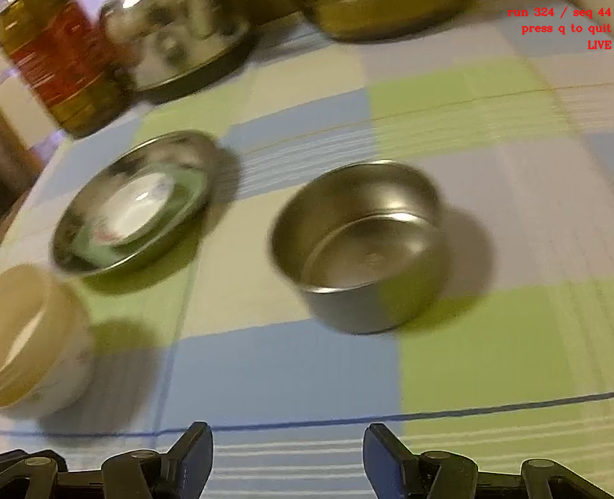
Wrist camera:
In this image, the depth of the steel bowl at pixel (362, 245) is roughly 34.1 cm.
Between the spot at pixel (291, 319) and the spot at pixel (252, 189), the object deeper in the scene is the spot at pixel (252, 189).
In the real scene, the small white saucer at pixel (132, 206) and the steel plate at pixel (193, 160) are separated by 8.7 cm, point to point.
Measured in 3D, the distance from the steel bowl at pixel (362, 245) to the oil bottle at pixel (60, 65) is 61.6 cm.
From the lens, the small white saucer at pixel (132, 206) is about 50.8 cm away.
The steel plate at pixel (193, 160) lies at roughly 49.8 cm from the camera.
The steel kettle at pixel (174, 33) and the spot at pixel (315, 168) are 37.4 cm apart.
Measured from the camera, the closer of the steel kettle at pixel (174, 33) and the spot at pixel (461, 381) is the spot at pixel (461, 381).
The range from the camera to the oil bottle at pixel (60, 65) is 65.3 cm.
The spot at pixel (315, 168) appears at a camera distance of 43.0 cm.
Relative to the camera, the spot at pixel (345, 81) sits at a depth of 52.7 cm.
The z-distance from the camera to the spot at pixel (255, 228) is 40.6 cm.
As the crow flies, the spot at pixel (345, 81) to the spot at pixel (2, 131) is 209.7 cm.
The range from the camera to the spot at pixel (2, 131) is 191.7 cm.
